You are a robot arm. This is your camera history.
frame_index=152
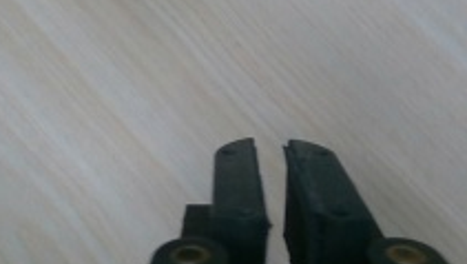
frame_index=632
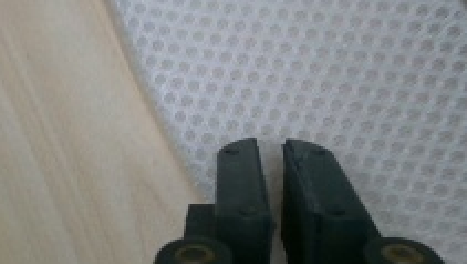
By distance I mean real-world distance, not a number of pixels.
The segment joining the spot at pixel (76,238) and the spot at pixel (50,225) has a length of 8 millimetres.
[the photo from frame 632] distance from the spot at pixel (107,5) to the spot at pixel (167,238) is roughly 63 millimetres
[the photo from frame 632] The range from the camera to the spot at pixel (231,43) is 120 millimetres.
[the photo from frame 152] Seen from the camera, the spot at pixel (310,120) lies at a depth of 140 millimetres.
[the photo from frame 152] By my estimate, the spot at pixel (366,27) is 142 millimetres from the camera.
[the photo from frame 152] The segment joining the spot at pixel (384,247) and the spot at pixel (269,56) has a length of 88 millimetres.
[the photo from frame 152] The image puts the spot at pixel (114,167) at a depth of 144 millimetres.
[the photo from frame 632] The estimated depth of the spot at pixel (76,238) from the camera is 122 millimetres.
